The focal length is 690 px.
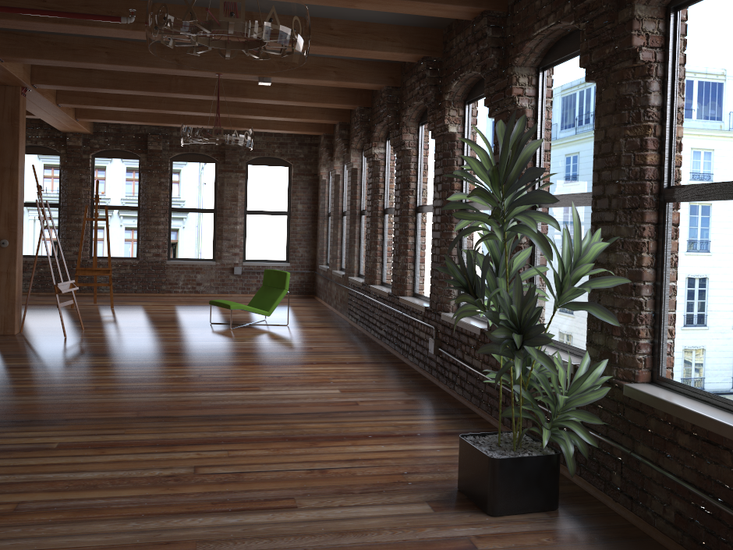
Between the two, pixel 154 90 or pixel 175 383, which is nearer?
pixel 175 383

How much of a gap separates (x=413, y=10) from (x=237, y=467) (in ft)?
11.4

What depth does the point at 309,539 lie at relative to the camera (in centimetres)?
332

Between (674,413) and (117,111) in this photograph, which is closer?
(674,413)

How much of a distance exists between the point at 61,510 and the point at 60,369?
3.53 metres

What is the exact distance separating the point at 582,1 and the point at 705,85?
2.83ft

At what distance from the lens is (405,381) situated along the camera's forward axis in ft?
22.2

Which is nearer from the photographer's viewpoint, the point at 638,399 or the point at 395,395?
the point at 638,399

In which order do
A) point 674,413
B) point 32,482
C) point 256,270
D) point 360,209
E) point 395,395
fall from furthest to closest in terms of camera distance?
point 256,270
point 360,209
point 395,395
point 32,482
point 674,413

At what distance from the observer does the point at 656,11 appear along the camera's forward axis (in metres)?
3.61

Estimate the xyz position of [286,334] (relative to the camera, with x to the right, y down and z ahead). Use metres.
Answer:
(-1.08, 0.80, 9.35)

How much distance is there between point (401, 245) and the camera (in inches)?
317

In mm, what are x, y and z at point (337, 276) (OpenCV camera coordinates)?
(-503, 24, 11880)

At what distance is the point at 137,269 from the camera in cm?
1346

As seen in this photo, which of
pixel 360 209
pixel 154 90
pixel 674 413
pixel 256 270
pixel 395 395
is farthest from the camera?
pixel 256 270

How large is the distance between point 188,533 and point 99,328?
6564 mm

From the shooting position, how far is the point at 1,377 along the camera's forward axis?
6.31 meters

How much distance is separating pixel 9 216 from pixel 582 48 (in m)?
7.22

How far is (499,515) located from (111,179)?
38.4 ft

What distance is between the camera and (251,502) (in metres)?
3.73

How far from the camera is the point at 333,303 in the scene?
40.0 ft

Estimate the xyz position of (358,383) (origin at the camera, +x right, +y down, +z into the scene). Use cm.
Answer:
(-8, 102, 659)

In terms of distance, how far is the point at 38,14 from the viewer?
16.8ft
